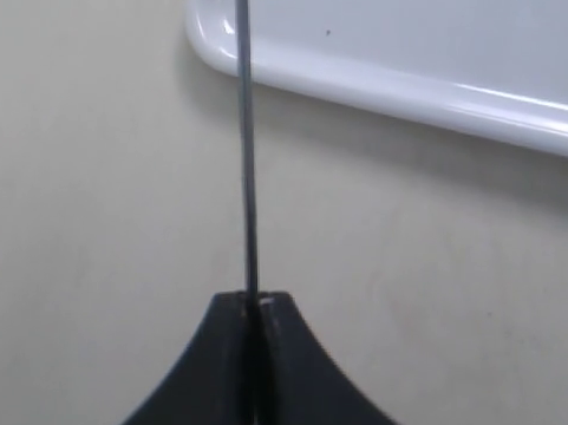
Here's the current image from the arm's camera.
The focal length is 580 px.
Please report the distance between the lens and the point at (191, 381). Estimated at 8.3 cm.
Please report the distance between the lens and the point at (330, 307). Estimated at 20.5 cm.
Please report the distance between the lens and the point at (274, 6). Estimated at 22.8 cm.
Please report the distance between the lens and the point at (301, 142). Estimated at 21.8 cm.
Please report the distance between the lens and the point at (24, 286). Estimated at 24.9 cm.
